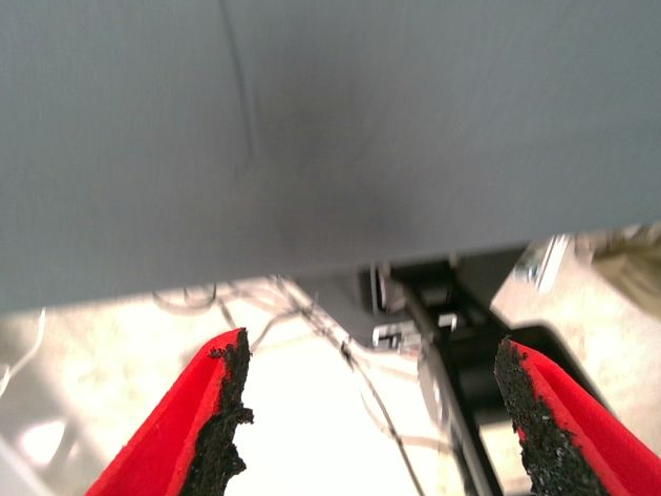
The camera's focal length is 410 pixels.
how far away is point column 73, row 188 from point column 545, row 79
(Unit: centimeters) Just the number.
23.1
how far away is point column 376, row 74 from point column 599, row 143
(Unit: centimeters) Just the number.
12.8
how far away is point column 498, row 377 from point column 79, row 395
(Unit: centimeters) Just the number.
177.2
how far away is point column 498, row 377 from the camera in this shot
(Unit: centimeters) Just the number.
9.6
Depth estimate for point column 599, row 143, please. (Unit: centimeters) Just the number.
21.4
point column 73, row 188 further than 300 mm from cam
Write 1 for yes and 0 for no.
0
